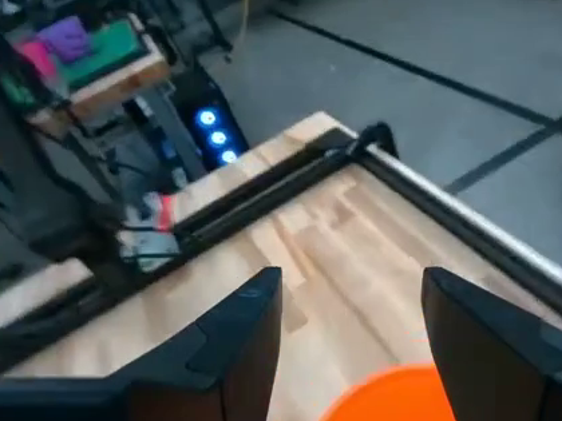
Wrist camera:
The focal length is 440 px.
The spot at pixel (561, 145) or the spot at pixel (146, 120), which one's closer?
The spot at pixel (561, 145)
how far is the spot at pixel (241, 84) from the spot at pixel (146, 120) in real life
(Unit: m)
Around 1.85 metres
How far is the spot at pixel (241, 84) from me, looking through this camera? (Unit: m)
Around 3.71 metres
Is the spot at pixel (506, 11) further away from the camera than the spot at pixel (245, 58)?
No
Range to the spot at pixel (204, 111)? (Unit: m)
Around 2.27 metres
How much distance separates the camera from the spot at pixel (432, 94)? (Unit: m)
Around 2.47 metres
